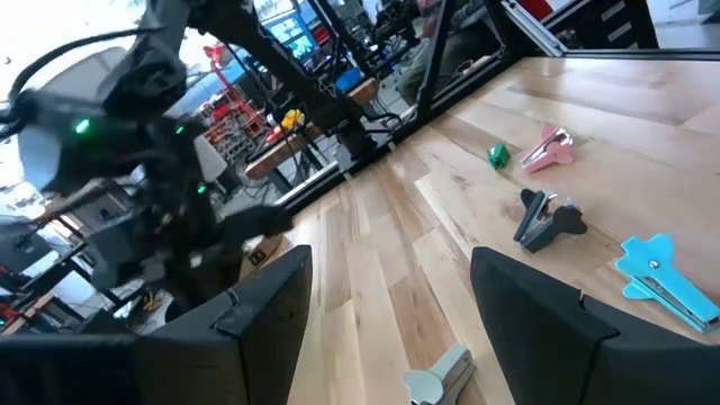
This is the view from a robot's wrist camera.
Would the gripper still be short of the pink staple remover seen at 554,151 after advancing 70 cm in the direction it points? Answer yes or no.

no

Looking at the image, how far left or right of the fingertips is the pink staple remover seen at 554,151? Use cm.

19 cm right

